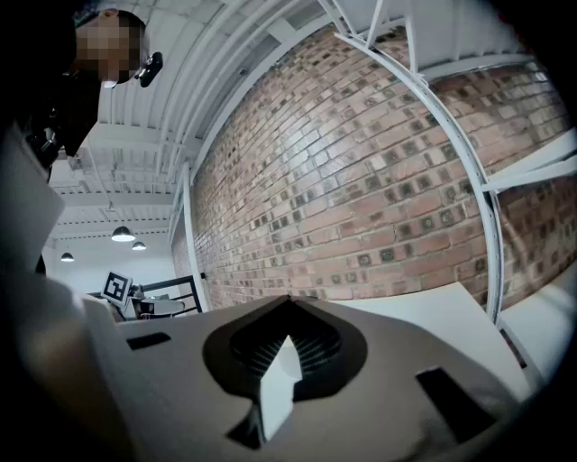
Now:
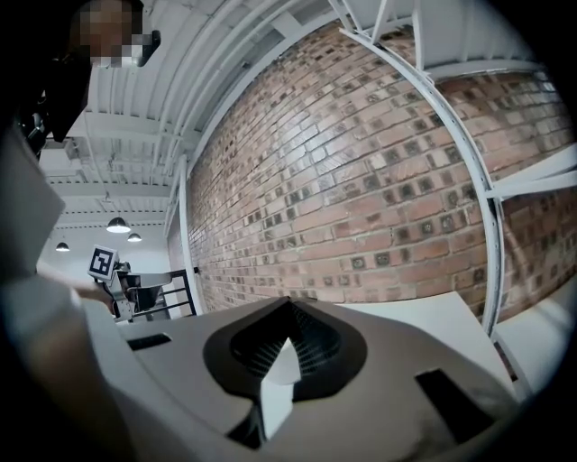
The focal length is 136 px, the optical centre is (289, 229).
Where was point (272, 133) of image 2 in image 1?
[275, 138]
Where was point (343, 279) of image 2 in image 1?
[350, 276]
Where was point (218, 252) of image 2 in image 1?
[225, 256]
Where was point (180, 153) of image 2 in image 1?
[182, 161]
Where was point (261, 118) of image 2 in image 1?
[263, 124]
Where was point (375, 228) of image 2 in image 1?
[378, 226]
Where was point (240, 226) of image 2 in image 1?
[246, 231]
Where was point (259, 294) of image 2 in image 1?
[268, 296]
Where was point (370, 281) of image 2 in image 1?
[376, 277]
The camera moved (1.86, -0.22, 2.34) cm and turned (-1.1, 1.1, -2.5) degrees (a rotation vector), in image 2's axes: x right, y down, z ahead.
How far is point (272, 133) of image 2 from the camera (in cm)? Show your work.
In image 1: (275, 138)
Lens distortion: too large to triangulate
Depth ≈ 64.8 cm
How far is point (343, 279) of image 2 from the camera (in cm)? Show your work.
In image 1: (350, 276)
Lens distortion: small
Corrected for the turn = (350, 276) rotated by (1.1, -1.1, 2.5) degrees = (344, 275)
Shift in y = 275 - 279 = -4 px, too small to triangulate
Depth ≈ 46.2 cm
